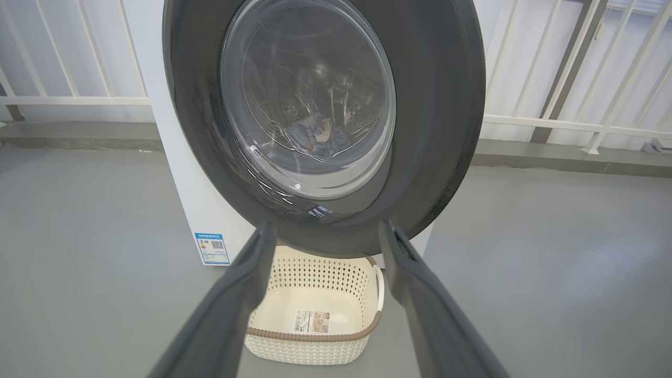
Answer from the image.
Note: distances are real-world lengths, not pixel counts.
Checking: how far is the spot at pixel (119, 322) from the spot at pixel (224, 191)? about 38.4 centimeters
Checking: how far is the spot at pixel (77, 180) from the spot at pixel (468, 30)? about 140.1 centimeters
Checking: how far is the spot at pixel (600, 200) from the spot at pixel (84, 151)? about 238.5 centimeters
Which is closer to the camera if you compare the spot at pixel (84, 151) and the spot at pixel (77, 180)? the spot at pixel (77, 180)
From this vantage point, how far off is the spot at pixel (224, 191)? about 47.0 centimeters
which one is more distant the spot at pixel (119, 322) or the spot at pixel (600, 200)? the spot at pixel (600, 200)
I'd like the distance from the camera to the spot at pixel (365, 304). about 53.2 centimeters
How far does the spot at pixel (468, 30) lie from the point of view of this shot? about 21.1 centimeters
